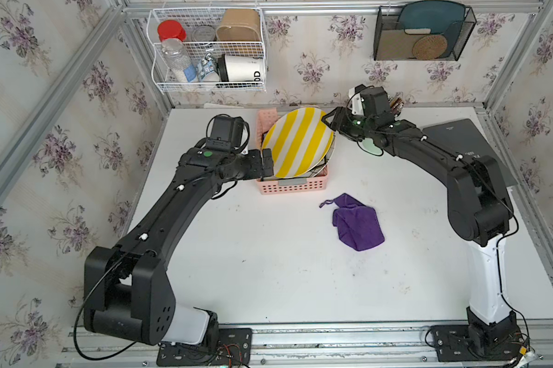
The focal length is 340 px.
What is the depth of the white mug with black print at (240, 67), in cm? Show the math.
True size ≈ 12.7 cm
Edges: (217, 67), (264, 67)
Size in the image = 264 - 217 = 47 px
Distance from the camera = focal length * true size / size in the image = 340 * 12.7 / 47 = 91.9 cm
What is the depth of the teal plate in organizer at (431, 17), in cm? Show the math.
True size ≈ 9.0 cm
Edges: (431, 0), (431, 34)
Size in the image = 34 - 0 = 34 px
Distance from the camera = focal length * true size / size in the image = 340 * 9.0 / 34 = 90.0 cm
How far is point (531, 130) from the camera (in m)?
1.061
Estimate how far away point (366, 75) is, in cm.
118.5
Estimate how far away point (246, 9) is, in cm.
93.6
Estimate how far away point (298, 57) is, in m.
1.135
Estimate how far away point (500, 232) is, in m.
0.590
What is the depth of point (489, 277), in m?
0.606
